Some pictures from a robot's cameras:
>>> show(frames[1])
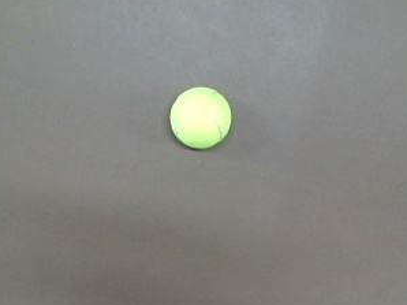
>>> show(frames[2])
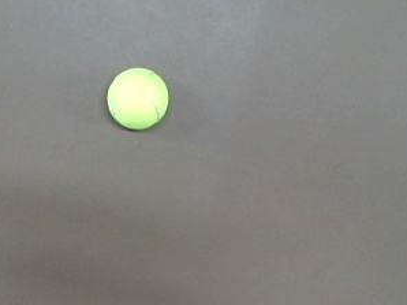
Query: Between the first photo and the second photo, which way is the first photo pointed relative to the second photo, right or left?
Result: Left.
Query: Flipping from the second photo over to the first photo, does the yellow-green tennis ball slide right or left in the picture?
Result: Right.
